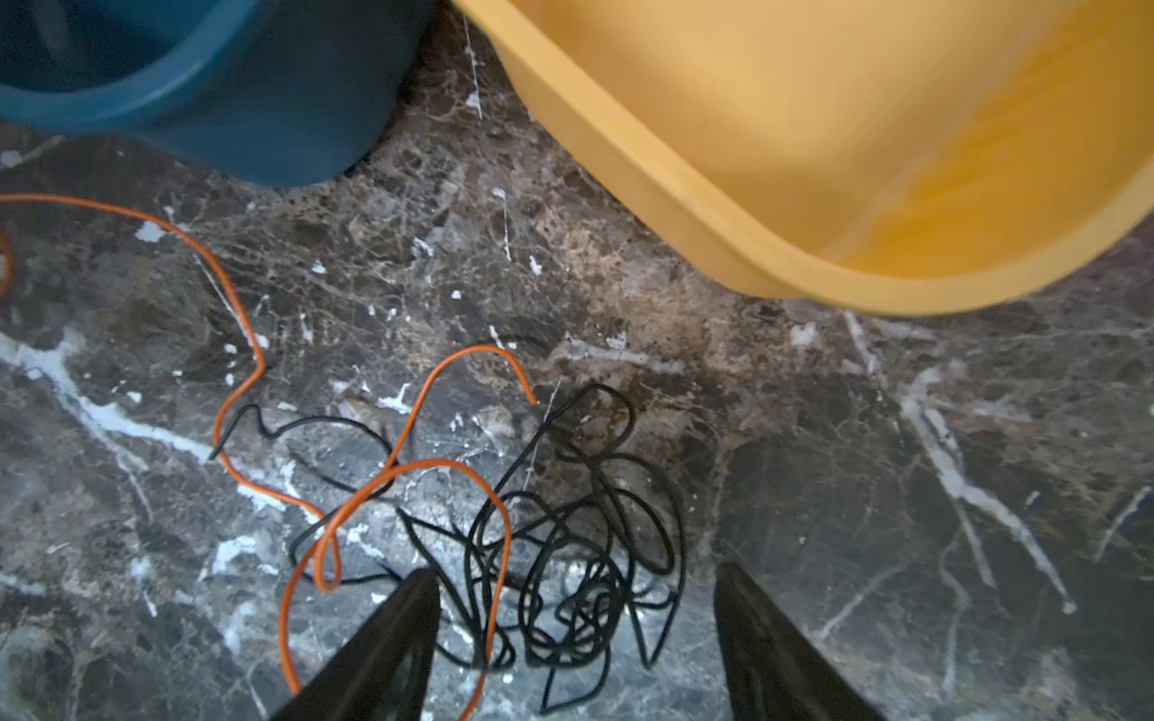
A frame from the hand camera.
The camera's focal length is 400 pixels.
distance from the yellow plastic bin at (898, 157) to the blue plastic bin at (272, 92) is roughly 6.9 inches
